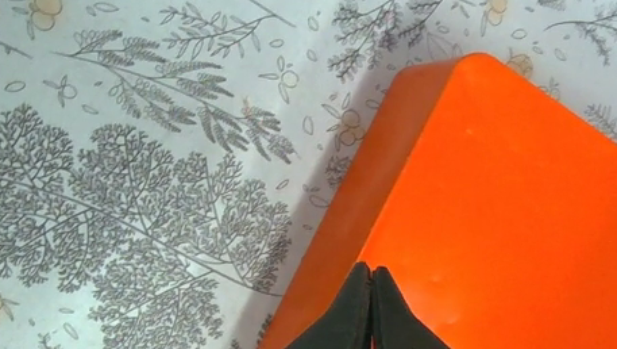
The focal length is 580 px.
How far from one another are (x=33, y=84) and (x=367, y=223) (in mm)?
153

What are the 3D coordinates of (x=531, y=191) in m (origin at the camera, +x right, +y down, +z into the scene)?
(0.100, 0.008, 0.251)

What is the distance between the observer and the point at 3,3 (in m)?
0.26

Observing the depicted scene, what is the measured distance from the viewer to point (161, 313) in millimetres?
284

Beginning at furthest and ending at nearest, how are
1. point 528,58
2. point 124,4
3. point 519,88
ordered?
point 528,58 → point 124,4 → point 519,88

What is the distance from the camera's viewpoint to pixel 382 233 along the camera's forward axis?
0.778 ft

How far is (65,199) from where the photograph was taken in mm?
269

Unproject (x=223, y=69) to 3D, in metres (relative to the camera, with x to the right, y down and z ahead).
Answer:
(-0.039, -0.048, 0.281)

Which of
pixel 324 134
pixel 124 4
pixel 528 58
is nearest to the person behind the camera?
pixel 124 4

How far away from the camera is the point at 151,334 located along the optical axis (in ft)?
0.93

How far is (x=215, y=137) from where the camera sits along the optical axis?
11.13 inches

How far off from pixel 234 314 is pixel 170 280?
0.116 feet

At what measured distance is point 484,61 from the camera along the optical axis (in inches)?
9.47

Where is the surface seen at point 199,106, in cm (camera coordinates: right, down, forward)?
(-5.0, -3.1, 28.0)

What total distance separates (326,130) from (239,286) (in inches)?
3.49

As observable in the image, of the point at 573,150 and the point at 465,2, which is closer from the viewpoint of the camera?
the point at 573,150

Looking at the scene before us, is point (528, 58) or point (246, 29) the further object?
point (528, 58)

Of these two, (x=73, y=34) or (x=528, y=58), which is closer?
(x=73, y=34)

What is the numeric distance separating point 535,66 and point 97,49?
229 millimetres

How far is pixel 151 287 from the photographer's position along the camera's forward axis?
28.2cm

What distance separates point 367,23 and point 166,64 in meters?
0.10

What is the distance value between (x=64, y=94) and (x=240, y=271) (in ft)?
0.37

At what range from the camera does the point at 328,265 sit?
261 mm
